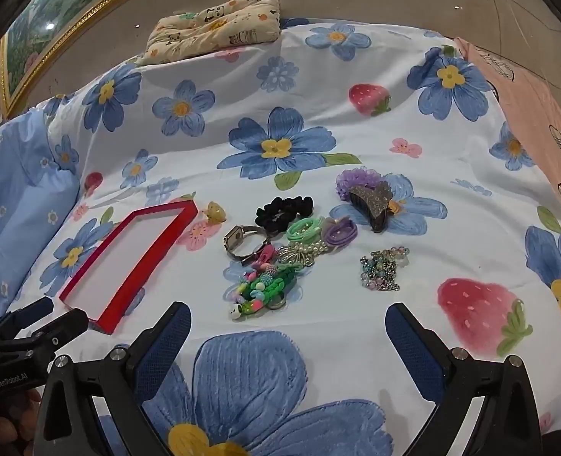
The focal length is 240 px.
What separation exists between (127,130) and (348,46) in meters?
0.68

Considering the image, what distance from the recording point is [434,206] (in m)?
0.33

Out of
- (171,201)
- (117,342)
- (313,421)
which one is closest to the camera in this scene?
(313,421)

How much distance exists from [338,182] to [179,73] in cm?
53.0

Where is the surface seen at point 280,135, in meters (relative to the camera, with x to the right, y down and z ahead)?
(-0.002, -0.237, 0.577)

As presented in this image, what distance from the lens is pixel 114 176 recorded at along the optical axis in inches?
23.14

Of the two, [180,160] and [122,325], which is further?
[180,160]

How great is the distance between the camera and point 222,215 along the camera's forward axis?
0.37 m

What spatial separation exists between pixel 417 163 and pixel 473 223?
22.3 cm

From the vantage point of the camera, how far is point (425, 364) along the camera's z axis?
63mm

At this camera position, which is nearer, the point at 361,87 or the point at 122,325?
the point at 122,325

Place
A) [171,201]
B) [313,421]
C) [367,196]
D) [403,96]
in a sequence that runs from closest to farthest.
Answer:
[313,421], [367,196], [171,201], [403,96]

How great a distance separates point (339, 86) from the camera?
53.0 cm

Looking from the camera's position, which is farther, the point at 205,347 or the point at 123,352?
the point at 205,347

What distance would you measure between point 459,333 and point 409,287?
7.8cm

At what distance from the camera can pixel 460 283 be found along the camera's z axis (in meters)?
0.21

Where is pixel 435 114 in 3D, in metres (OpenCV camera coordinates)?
(0.385, -0.291, 0.450)

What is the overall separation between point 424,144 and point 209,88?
0.57 meters

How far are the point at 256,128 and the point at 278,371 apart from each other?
0.56 m

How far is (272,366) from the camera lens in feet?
0.55

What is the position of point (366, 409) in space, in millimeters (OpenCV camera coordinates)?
(64, 137, 131)

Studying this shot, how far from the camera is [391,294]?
0.724 ft

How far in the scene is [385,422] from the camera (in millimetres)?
119
